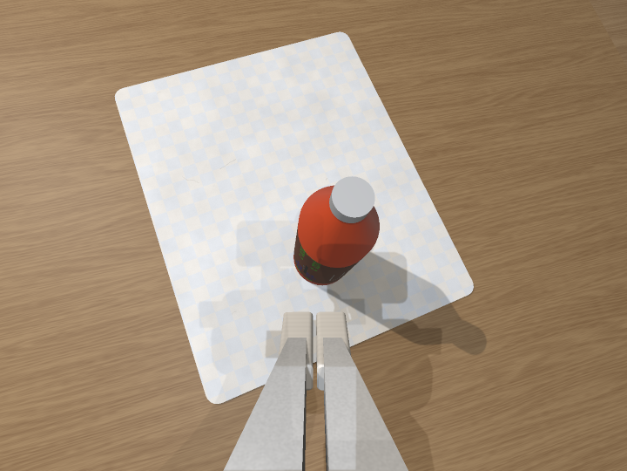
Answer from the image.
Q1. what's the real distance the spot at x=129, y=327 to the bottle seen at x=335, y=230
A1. About 279 mm apart.

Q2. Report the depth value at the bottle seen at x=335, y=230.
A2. Around 263 mm.

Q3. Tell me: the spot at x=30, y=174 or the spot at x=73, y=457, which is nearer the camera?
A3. I'd say the spot at x=73, y=457.

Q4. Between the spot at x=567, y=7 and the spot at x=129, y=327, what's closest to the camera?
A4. The spot at x=129, y=327 is closer to the camera.

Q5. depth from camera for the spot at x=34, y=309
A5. It's about 389 mm away.

